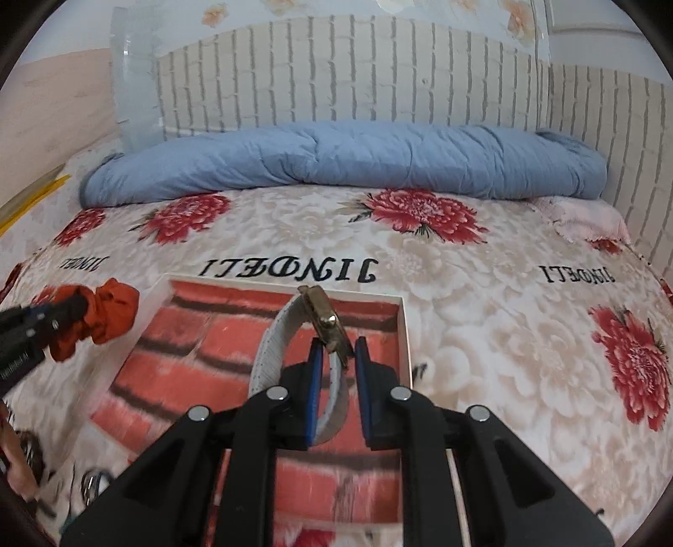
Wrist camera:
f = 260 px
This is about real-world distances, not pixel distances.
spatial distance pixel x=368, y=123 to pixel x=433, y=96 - 0.39 m.
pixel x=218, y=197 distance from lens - 0.62 m.
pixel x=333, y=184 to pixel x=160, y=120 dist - 0.99 m.
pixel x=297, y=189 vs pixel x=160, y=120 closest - Pixel x=297, y=189.
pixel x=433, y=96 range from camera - 0.81 m.
